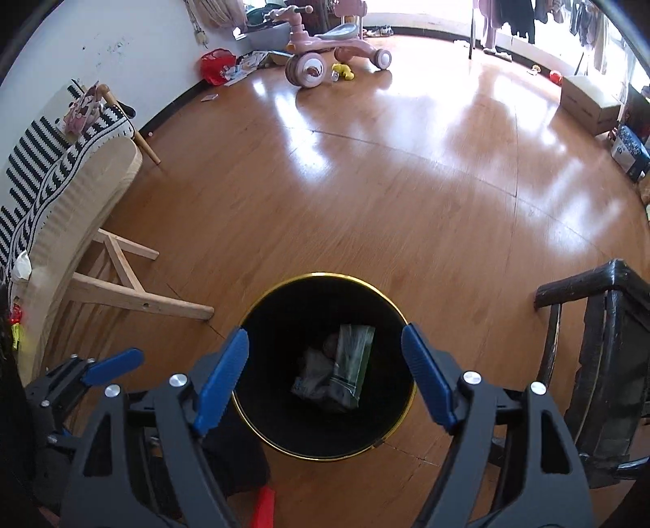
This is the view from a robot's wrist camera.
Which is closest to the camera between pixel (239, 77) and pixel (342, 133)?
pixel (342, 133)
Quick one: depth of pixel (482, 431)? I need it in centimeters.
around 4.6 cm
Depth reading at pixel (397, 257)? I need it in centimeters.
around 59.3 cm
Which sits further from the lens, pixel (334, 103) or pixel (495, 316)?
pixel (334, 103)
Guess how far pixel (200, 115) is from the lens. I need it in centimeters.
around 127.6 cm
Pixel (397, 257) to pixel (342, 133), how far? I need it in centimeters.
around 56.5 cm
